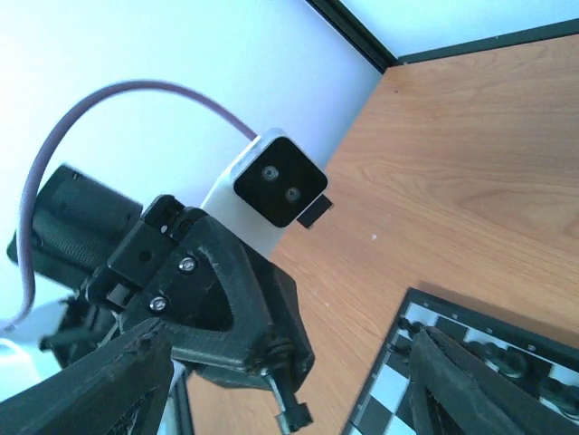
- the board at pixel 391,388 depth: 31.9 centimetres
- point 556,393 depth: 22.3 centimetres
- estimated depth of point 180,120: 60.2 centimetres
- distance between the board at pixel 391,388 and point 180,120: 50.9 centimetres
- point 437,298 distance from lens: 32.7 centimetres
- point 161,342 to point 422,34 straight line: 64.4 centimetres
